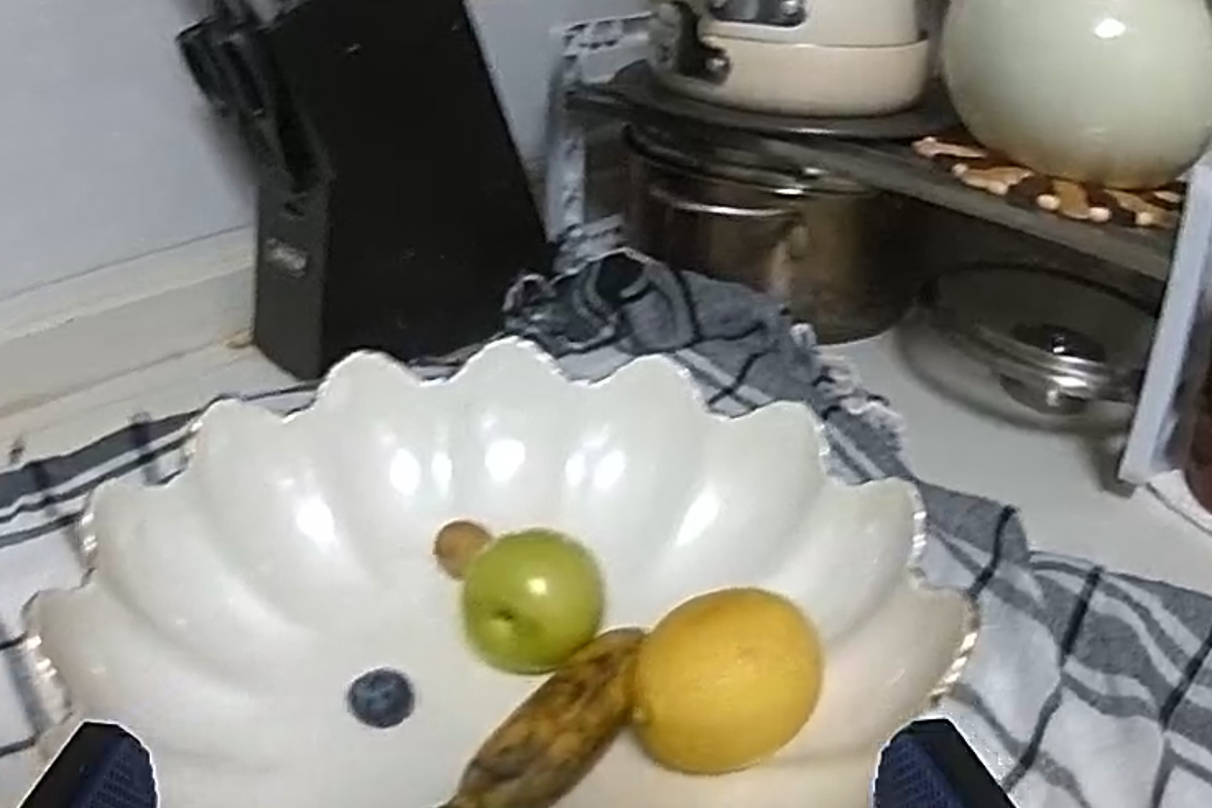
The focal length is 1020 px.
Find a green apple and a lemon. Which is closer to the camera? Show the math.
Green apple: at (530, 591), depth ≈ 32.4 cm
Lemon: at (730, 672), depth ≈ 27.9 cm
Compare the depths: 27.9 < 32.4
Closer: lemon
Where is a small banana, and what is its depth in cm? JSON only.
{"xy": [540, 754], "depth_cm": 28.1}
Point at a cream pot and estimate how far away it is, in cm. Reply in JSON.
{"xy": [1077, 48], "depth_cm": 40.3}
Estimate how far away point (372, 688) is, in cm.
32.5
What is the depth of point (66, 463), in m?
0.47
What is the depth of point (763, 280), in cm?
55.7
